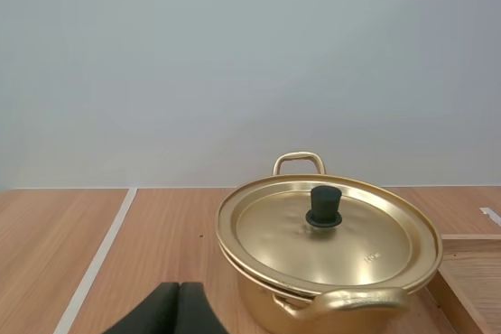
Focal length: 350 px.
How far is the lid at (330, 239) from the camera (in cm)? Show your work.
Physical size ≈ 16.9 cm
Edge pixels: (234, 191), (421, 285)
Apparent size = sqrt((421 - 234)^2 + (285 - 191)^2) = 209 px
Distance from the camera = focal length * physical size / apparent size = 350 * 16.9 / 209 = 28.3 cm
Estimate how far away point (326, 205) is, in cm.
26.0
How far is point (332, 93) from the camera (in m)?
0.423
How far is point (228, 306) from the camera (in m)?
0.304
